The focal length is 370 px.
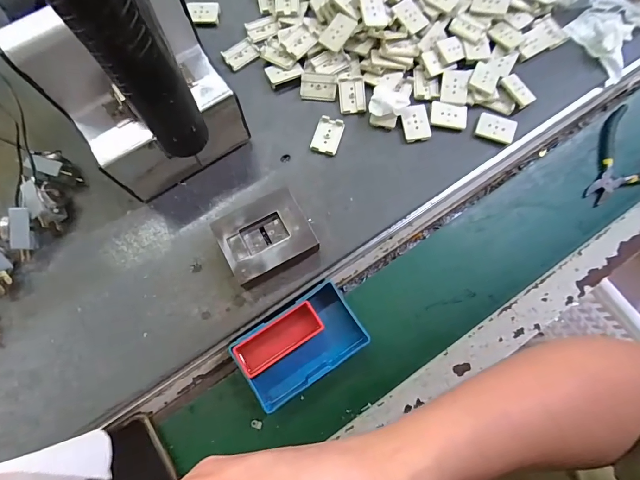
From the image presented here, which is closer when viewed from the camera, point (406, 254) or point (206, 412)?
point (206, 412)

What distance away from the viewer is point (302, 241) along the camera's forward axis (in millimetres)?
338

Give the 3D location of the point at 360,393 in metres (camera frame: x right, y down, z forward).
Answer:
(0.040, 0.148, 0.359)

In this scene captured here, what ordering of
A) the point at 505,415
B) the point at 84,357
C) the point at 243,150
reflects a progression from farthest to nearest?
the point at 243,150
the point at 84,357
the point at 505,415

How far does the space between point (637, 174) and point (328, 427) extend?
1.368 ft

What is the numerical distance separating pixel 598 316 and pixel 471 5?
48.4 cm

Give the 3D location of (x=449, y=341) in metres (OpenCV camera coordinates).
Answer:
(0.128, 0.100, 0.366)

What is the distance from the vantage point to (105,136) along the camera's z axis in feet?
1.00

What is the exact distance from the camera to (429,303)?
0.38m

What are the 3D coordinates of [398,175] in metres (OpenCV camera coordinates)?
(0.080, -0.066, 0.380)

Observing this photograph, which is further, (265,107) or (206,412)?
(265,107)

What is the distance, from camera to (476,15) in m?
0.40

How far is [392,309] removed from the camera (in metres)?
0.39

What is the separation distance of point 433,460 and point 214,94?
300 millimetres

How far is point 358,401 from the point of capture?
1.169 ft

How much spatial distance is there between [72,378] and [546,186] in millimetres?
507

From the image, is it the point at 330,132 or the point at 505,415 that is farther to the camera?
the point at 330,132

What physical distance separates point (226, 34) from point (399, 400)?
43.5 cm

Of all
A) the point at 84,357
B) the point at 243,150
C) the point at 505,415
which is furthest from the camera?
the point at 243,150

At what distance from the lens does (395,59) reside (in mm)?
390

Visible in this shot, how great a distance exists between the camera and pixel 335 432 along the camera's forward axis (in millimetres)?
348

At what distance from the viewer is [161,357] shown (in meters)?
0.33

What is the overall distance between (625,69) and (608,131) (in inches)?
2.63
